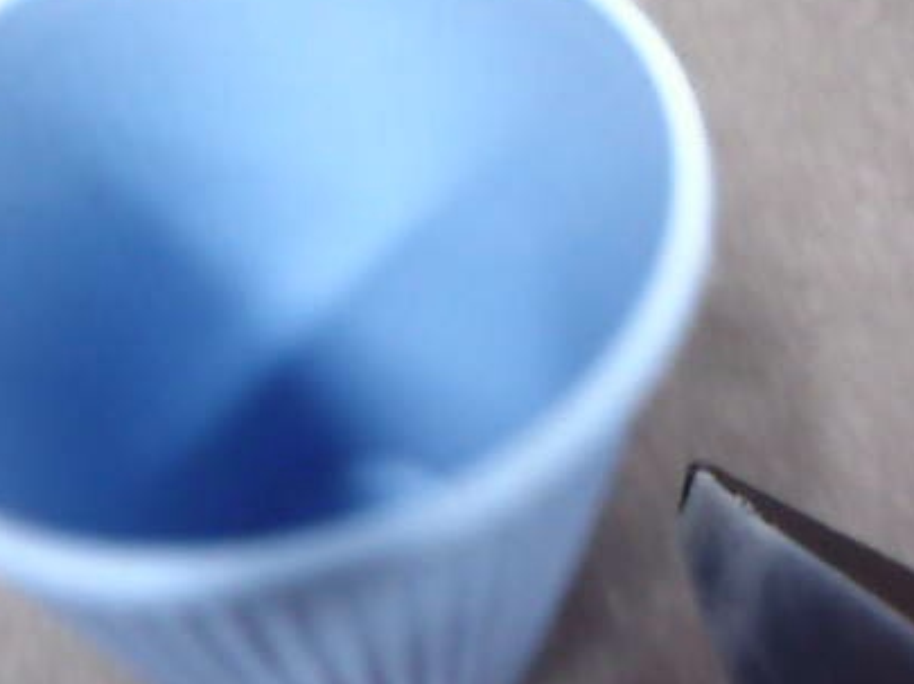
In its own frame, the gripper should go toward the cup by 1.2 centimetres left and 2.3 centimetres up.
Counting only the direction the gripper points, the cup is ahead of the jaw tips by 1.8 centimetres.
